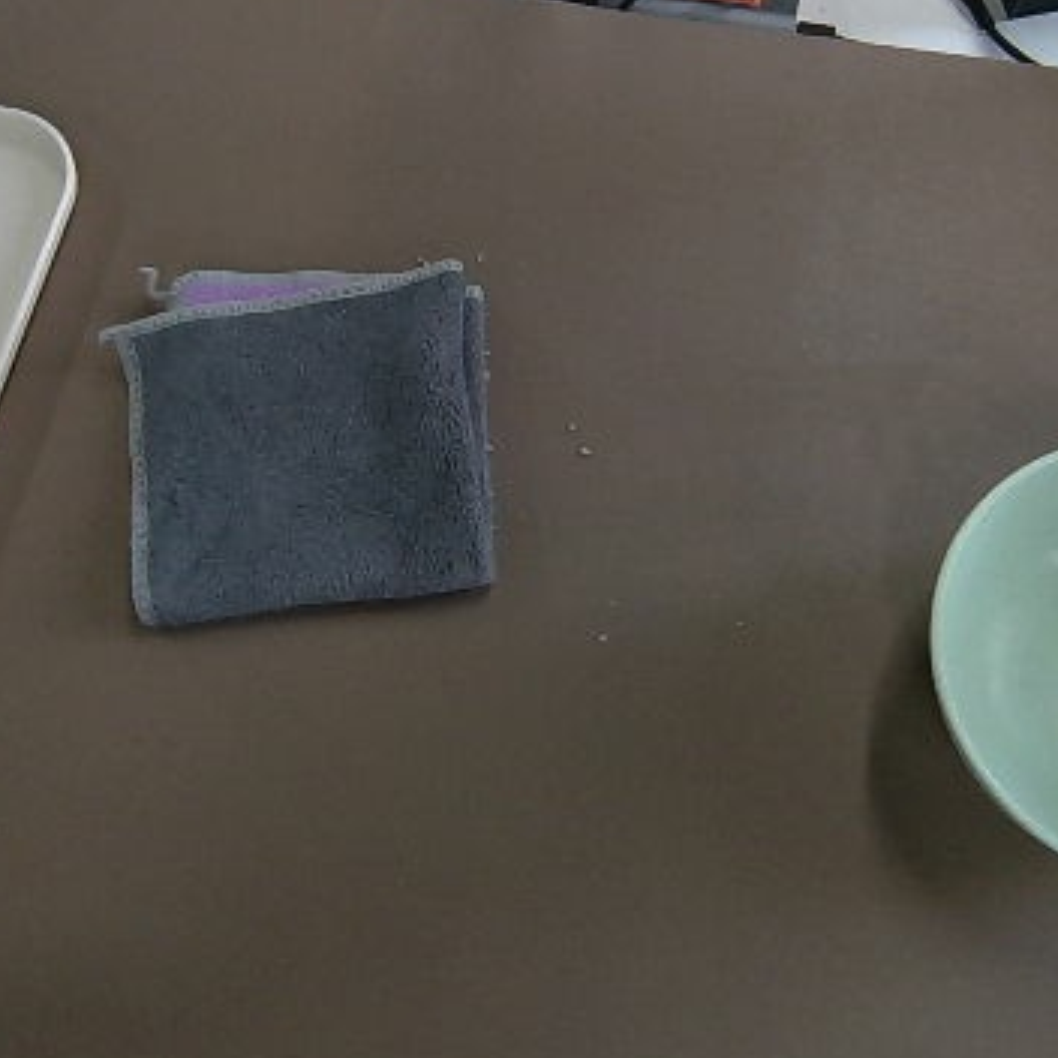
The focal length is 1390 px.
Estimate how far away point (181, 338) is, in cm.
50.5
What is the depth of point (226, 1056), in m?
0.426
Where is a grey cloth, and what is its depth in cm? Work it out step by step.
Pixel: (308, 407)
Edges: (133, 456), (485, 414)
Span in pixels = sqrt((485 - 133)**2 + (456 - 414)**2) = 354 px
Real span ~ 12.5 cm
Distance = focal length * real span / span in pixels = 1390 * 12.5 / 354 = 49.1 cm
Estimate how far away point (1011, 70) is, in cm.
55.4
